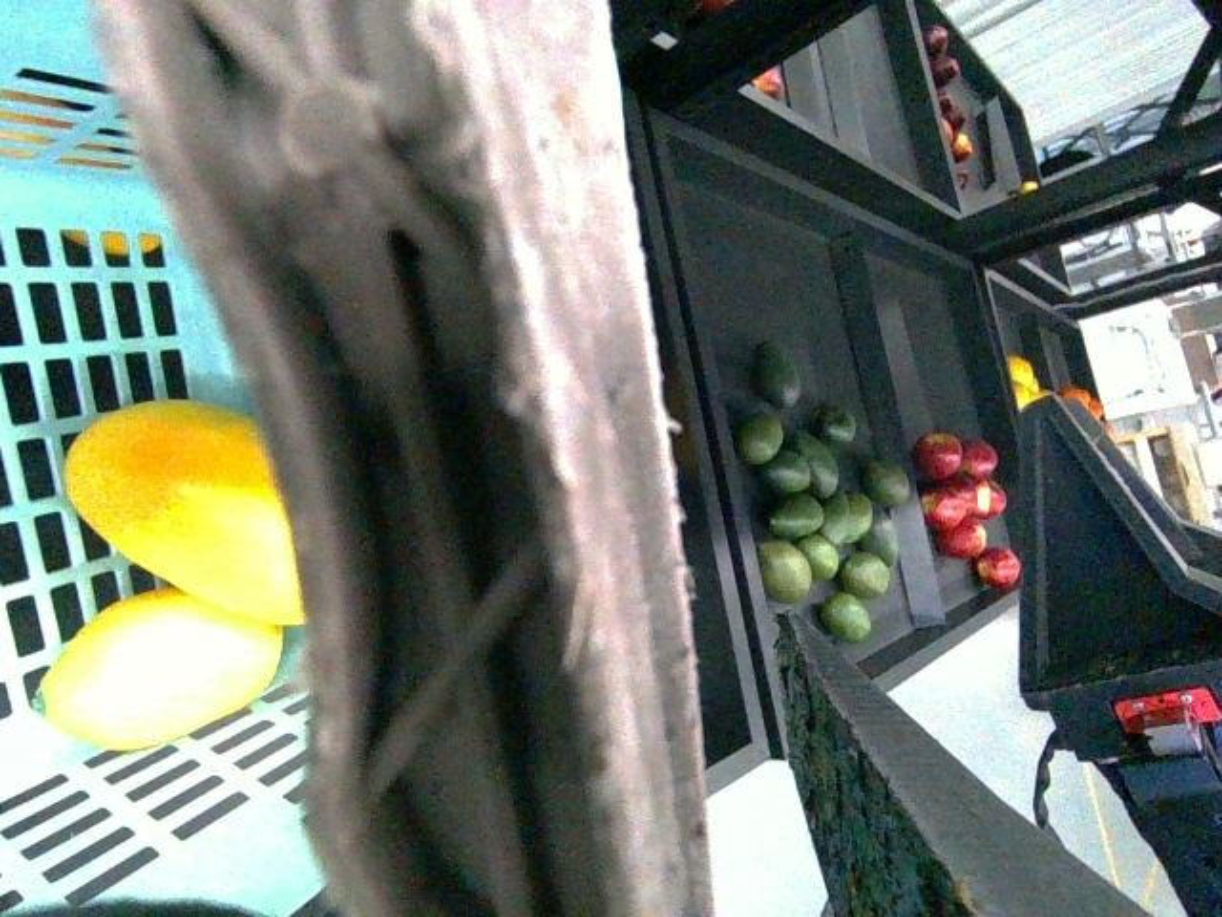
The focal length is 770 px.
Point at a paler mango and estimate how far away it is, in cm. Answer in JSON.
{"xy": [155, 669], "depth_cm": 25.8}
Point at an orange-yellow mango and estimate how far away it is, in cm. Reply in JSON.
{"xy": [182, 501], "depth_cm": 25.0}
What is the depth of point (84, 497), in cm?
25.0
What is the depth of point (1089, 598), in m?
0.207
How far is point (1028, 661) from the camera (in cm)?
21.3
